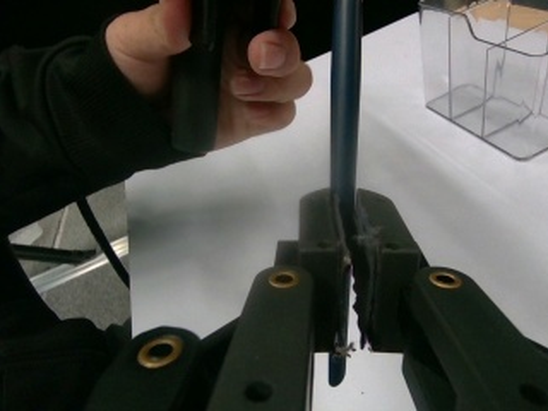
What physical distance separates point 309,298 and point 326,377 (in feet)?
0.544

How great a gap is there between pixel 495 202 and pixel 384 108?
172mm

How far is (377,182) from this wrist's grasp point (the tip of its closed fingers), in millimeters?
212

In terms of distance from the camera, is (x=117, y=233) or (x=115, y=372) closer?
(x=115, y=372)

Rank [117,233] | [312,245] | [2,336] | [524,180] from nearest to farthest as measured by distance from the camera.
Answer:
[312,245]
[524,180]
[2,336]
[117,233]

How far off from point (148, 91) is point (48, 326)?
0.244m

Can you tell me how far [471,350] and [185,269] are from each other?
0.924 ft

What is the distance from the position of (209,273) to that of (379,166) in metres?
0.170

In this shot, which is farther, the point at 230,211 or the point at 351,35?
the point at 230,211

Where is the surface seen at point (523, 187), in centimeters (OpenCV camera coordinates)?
(18.1, -1.3, 25.5)

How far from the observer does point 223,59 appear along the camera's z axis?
191 millimetres

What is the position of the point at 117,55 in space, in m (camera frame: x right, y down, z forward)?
(-0.077, -0.074, 0.189)

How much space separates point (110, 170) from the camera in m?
0.236

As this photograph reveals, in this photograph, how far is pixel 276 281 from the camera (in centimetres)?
7.4

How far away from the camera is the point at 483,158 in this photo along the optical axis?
0.288m

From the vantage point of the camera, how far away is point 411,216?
0.271 m

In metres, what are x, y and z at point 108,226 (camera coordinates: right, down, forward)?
(-0.675, 0.088, 1.590)

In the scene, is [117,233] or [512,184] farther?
[117,233]

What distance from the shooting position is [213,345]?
6.6cm

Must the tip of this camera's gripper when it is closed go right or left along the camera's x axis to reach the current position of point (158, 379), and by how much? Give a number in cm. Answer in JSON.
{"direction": "left", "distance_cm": 3.5}

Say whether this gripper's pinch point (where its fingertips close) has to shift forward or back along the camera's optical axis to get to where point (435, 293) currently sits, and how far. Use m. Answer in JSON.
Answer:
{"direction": "back", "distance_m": 0.046}

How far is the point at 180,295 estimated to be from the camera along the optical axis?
0.966 ft

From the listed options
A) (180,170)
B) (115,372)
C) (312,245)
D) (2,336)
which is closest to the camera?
(115,372)

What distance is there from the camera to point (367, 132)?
365 millimetres

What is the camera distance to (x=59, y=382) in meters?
0.271

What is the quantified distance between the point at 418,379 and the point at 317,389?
0.153 metres

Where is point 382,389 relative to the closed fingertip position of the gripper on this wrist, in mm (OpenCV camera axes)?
(40, 92, 83)
